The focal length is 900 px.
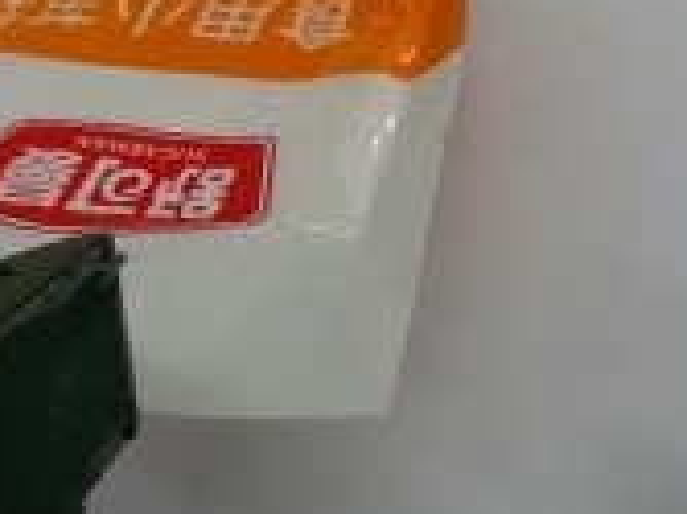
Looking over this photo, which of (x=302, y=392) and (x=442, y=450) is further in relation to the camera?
(x=442, y=450)

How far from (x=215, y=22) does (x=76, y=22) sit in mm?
24

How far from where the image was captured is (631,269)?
161mm

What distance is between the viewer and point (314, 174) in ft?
0.407

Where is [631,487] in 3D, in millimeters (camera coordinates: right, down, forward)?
(48, 39, 146)

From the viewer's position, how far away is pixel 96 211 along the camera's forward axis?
0.126m

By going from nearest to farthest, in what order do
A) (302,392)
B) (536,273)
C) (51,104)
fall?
(302,392), (51,104), (536,273)

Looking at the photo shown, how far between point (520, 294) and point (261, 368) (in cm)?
6.8

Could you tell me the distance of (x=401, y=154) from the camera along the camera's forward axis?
12.4cm

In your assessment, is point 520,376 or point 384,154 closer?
point 384,154

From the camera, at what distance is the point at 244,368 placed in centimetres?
11.0

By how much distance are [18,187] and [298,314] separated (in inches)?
1.84

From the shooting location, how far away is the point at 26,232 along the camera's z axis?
0.413 feet

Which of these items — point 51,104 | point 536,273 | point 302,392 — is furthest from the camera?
point 536,273

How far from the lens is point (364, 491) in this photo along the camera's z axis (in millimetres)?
154

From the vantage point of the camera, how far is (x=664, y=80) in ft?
0.577

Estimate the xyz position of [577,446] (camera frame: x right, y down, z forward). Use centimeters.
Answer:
(4.0, 3.2, 15.0)

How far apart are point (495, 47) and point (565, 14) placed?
0.057 ft

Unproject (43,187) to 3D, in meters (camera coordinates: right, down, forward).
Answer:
(-0.040, -0.010, 0.131)

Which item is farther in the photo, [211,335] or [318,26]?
[318,26]

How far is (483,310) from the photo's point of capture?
0.163 meters

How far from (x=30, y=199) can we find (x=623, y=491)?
102mm
